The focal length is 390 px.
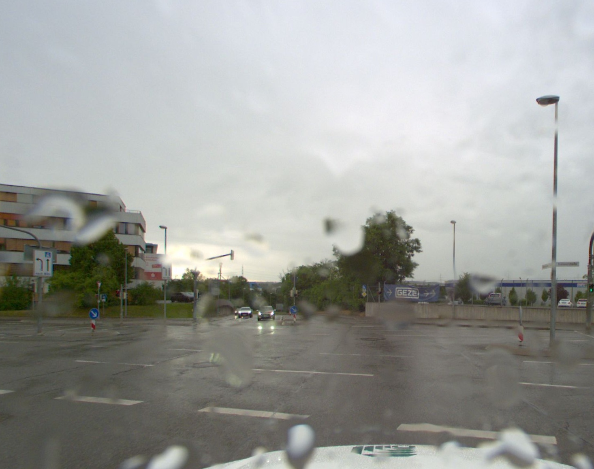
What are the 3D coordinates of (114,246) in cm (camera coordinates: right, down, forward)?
(-2225, 193, 5625)

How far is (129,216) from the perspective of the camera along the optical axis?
63841 millimetres

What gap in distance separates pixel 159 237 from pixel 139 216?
31461 millimetres

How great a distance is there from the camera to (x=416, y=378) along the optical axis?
23.6 feet

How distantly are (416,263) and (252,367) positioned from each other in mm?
33287

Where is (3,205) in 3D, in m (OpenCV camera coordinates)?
(-36.21, -2.89, 60.33)

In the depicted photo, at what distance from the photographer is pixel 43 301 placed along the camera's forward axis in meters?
59.9

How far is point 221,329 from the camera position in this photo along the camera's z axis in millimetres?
25248

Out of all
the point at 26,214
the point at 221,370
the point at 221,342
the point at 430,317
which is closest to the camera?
the point at 221,370

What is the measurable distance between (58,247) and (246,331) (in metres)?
47.4

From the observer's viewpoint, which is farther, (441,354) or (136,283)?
(136,283)

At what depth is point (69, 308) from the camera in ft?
173

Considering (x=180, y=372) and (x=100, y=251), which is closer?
(x=180, y=372)

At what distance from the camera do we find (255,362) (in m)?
10.4

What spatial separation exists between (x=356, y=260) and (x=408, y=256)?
593 cm

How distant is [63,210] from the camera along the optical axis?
61.9 meters

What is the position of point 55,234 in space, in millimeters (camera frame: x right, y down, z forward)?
(-31275, 675, 61292)

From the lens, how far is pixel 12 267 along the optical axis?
2347 inches

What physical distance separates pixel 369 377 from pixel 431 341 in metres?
7.48

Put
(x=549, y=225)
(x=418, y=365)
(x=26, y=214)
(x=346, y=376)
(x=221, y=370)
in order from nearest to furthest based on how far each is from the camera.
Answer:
(x=346, y=376) < (x=418, y=365) < (x=221, y=370) < (x=549, y=225) < (x=26, y=214)

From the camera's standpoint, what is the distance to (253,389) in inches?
275

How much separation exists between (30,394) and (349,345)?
8645mm

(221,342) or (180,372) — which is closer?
(180,372)
